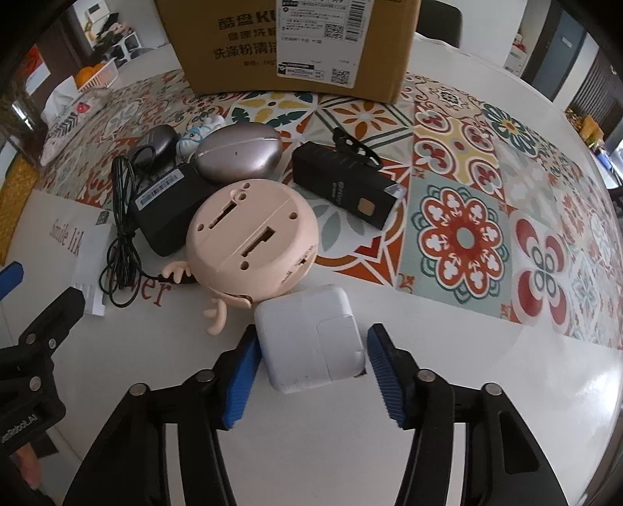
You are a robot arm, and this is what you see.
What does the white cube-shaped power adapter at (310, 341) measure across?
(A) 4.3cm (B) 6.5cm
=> (A) 4.3cm
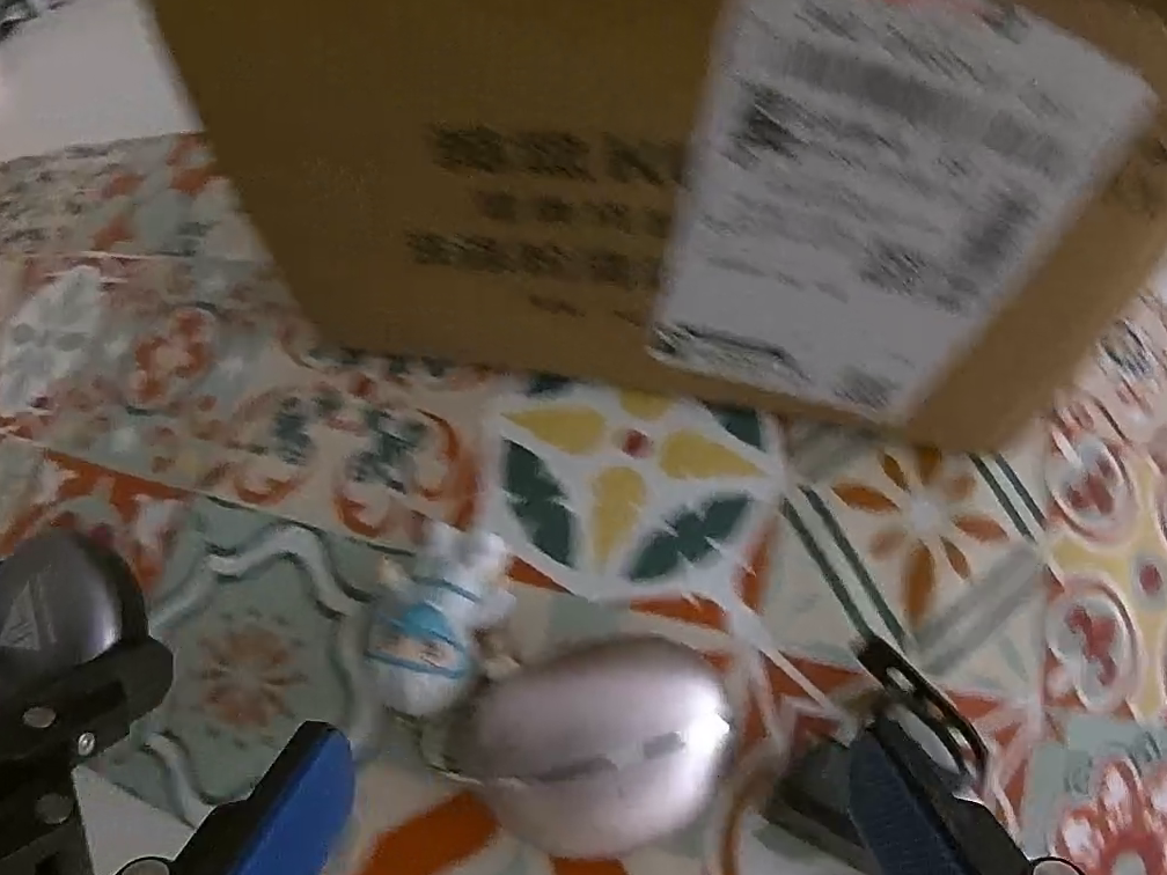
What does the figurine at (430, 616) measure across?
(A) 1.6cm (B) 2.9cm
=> (B) 2.9cm
